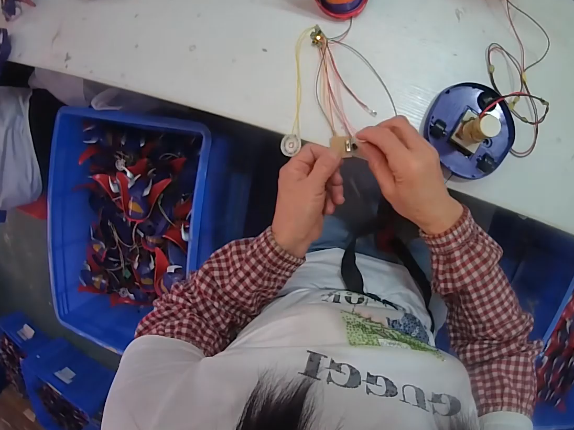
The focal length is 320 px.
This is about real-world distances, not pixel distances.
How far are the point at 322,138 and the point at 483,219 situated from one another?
418 millimetres

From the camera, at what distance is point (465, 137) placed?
0.310 m

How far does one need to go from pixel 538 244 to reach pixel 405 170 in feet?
2.066

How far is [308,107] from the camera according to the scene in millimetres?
359

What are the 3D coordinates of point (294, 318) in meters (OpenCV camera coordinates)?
(0.005, 0.091, 0.275)

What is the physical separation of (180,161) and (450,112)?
0.542 meters

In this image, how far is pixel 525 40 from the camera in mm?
295

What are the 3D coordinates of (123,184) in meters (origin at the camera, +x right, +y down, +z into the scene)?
(-0.341, -0.055, 0.609)

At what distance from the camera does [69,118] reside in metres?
0.592

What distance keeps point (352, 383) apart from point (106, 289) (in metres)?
0.694

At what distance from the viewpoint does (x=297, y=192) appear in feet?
1.120

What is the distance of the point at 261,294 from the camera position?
0.380 metres

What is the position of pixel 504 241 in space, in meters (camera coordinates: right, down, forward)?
(0.569, 0.083, 0.713)

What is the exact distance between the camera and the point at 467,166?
1.066ft

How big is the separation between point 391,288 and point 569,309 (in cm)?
57.7

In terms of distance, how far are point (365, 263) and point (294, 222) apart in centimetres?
15.7

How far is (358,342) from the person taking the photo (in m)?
0.259

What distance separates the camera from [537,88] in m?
0.306
